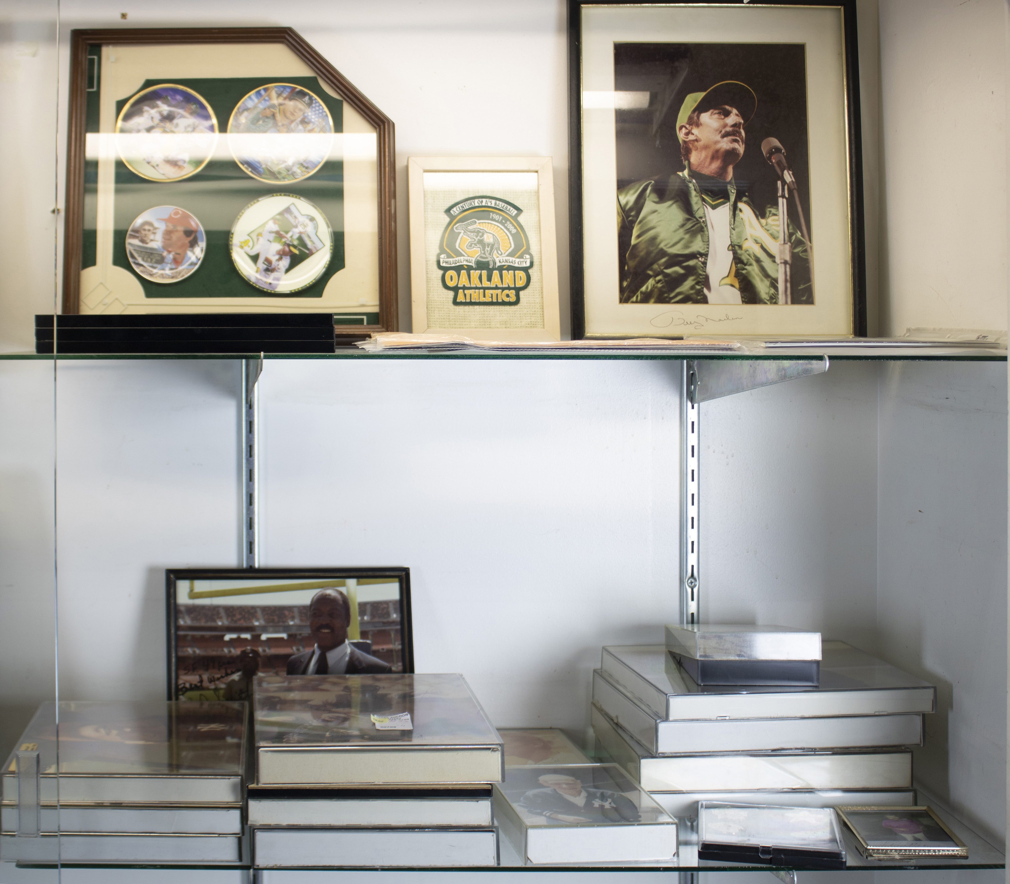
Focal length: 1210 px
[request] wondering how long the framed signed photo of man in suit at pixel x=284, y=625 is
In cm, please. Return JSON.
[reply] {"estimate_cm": 26}
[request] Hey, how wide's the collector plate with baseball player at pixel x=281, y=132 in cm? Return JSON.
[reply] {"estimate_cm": 11}
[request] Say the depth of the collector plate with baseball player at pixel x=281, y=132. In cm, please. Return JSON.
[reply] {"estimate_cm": 129}
